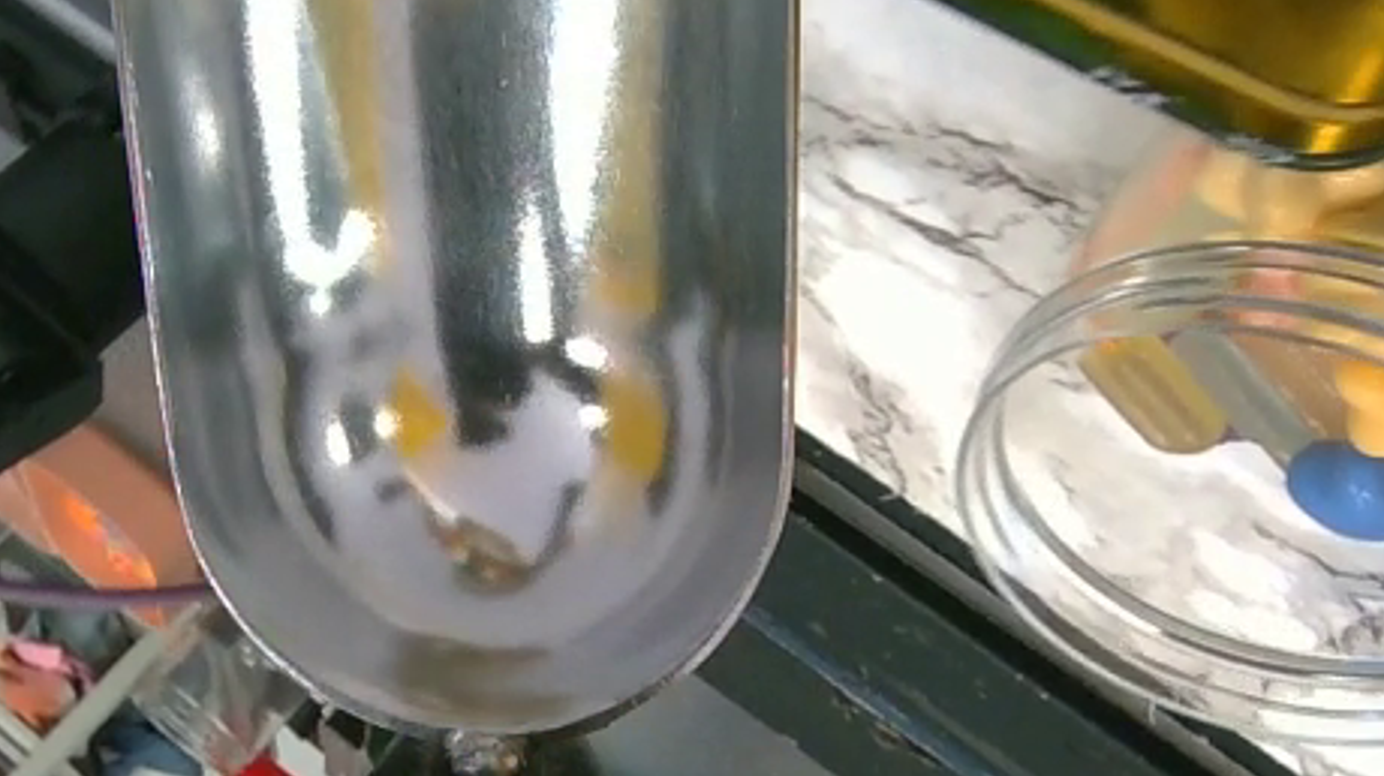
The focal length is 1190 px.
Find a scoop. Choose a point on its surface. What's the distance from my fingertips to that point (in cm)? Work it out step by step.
Where the fingertips would meet: at (501, 716), depth ≈ 14.9 cm
Scoop: at (458, 85), depth ≈ 9.8 cm
Ahead = object depth - fingertip depth = 9.8 - 14.9 = -5.1 cm
Right of the fingertips ≈ -0.1 cm
Down from the fingertips ≈ -5.9 cm
Straight-line distance = sqrt(ahead^2 + right^2 + down^2) = sqrt((-5.1)^2 + (-0.1)^2 + (-5.9)^2) = 7.8 cm
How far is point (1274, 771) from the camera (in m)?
0.294
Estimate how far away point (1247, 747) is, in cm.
29.3
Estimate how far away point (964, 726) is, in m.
0.369
